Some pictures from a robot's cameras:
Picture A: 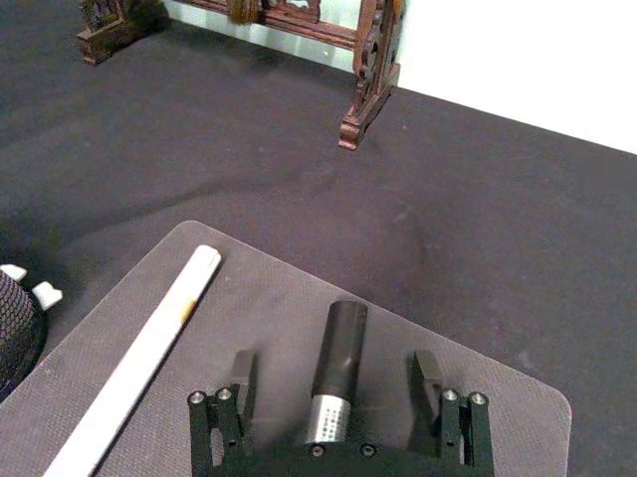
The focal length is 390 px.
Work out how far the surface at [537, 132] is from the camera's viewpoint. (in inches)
around 12.0 inches

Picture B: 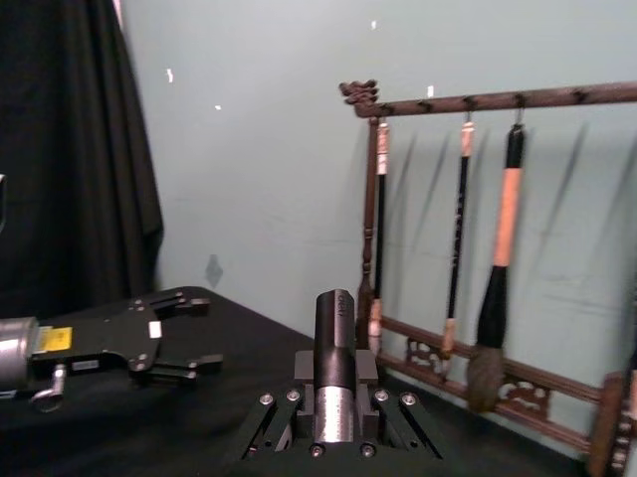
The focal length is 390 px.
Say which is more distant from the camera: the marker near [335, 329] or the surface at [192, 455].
the surface at [192, 455]

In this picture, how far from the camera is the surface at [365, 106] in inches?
around 16.3 inches

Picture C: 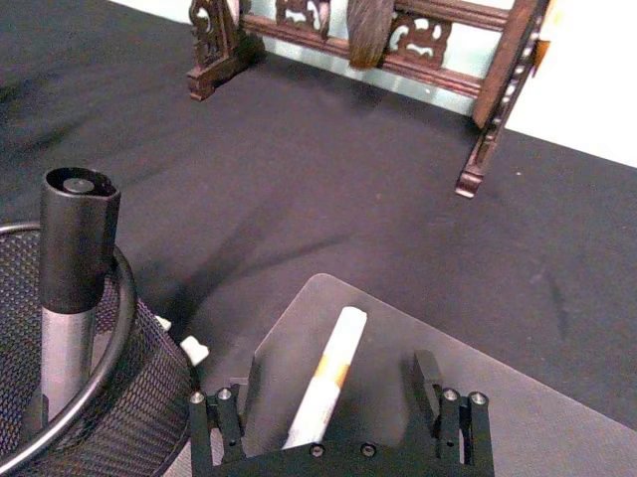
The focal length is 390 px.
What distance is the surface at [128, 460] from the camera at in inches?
around 5.9 inches

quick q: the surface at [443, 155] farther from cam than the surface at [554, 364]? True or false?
true

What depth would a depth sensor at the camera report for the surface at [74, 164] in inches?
around 12.0 inches

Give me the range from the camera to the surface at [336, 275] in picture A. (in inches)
around 8.7 inches

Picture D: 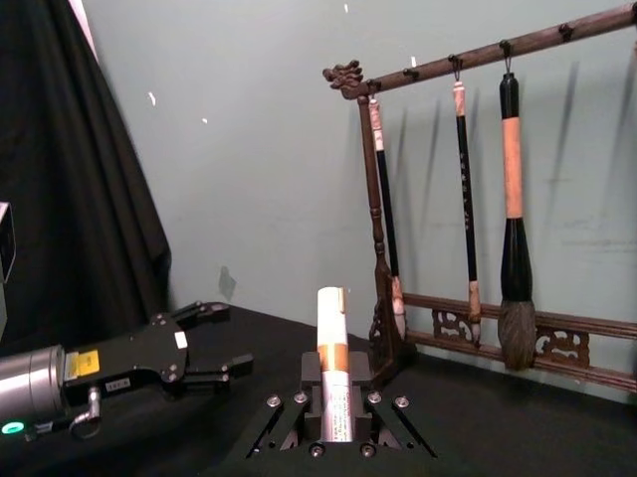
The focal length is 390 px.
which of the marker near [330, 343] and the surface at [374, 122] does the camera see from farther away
the surface at [374, 122]

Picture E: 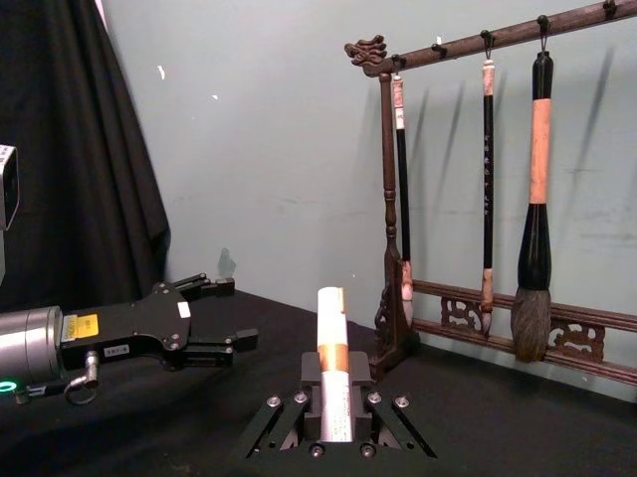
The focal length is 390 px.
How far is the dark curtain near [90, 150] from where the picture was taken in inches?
around 33.5 inches

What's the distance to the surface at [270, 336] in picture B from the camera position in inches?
around 24.6 inches

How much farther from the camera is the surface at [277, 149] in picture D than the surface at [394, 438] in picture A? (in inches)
17.6 inches

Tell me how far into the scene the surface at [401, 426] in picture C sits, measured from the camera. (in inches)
around 7.4 inches

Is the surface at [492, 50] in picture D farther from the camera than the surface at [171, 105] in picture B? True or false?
false

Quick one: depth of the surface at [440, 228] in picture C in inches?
around 10.5 inches

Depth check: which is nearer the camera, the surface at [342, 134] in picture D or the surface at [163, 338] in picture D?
the surface at [163, 338] in picture D

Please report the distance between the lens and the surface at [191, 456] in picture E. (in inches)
around 13.7 inches

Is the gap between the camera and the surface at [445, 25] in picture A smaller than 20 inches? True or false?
true

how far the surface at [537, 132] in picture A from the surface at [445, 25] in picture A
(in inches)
around 4.3 inches

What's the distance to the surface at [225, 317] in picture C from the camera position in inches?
around 8.9 inches

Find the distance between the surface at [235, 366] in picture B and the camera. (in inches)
around 21.3 inches

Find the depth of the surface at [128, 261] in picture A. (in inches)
around 8.8 inches

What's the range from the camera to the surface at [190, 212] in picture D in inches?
around 33.3 inches

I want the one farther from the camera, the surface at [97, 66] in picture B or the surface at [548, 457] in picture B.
the surface at [97, 66] in picture B

